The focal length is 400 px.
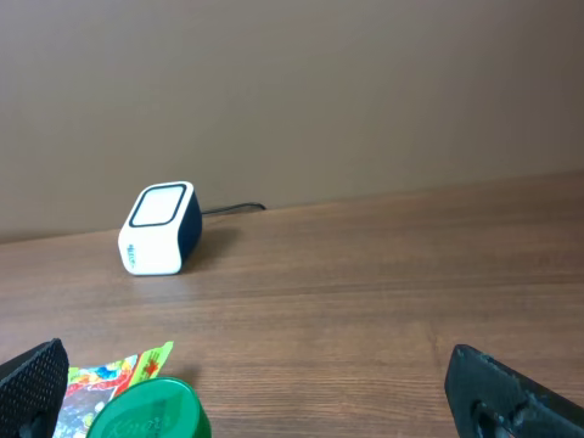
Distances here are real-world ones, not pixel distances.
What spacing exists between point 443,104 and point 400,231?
7.43 inches

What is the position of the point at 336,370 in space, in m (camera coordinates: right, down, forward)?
(0.036, 0.125, 0.330)

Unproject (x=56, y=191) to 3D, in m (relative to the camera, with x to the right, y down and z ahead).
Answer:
(-0.416, -0.049, 0.662)

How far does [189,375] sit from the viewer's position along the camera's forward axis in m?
0.346

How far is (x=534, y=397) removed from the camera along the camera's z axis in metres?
0.071

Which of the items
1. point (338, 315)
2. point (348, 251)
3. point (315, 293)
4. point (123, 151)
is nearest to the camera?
point (338, 315)

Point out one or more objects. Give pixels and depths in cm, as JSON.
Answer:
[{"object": "jar", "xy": [149, 415], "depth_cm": 21.4}]

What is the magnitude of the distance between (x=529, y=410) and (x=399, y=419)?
241 millimetres

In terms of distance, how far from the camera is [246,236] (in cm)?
57.4

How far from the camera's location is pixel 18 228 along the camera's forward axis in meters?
0.707

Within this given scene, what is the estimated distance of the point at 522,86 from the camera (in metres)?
0.535

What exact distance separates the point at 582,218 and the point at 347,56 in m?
0.338

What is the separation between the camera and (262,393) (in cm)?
31.8

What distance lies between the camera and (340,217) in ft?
1.908

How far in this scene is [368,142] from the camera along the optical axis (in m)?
0.586

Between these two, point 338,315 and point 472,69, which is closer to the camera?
point 338,315

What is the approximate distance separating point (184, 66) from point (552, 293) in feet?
1.669

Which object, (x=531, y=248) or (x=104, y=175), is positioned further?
(x=104, y=175)
